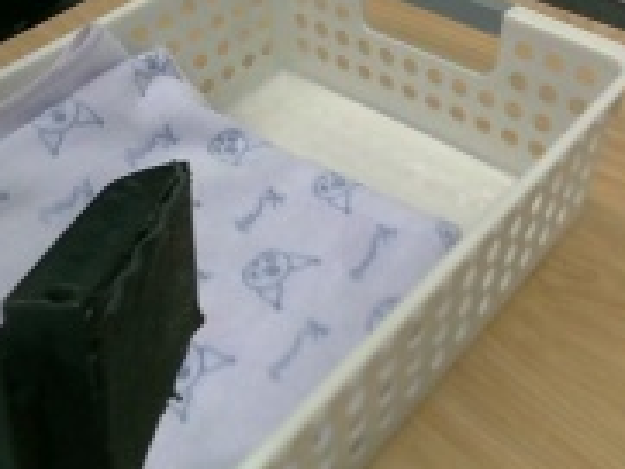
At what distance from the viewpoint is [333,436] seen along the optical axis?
0.222m

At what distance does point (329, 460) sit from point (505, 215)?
9.2 cm

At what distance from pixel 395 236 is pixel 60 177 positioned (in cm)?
13.6

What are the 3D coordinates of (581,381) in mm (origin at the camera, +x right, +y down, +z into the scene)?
(101, 55, 282)

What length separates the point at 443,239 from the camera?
0.291 meters

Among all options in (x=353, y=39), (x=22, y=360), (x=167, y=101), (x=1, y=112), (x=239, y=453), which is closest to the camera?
(x=22, y=360)

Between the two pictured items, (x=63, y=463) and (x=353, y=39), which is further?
(x=353, y=39)

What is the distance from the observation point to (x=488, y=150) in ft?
1.169

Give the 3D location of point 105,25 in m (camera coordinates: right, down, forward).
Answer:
(-0.093, -0.094, 0.336)

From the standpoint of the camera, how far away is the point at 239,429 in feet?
0.840

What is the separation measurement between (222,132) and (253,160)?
0.076 feet

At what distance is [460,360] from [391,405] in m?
0.054

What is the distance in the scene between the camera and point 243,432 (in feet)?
0.837

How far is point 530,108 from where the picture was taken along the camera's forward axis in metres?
0.326

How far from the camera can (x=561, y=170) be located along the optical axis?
26.8 cm

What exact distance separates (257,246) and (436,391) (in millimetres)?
89

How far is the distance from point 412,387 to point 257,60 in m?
0.223

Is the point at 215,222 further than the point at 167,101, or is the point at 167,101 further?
the point at 167,101

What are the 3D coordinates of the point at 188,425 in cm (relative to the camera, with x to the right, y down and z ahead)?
(-4.1, 6.4, 26.2)

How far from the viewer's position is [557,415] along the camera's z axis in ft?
0.898

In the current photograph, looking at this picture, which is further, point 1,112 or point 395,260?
point 1,112

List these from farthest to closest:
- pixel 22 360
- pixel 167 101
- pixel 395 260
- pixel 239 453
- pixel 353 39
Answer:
pixel 353 39 > pixel 167 101 > pixel 395 260 > pixel 239 453 > pixel 22 360

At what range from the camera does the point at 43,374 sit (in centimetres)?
7.0
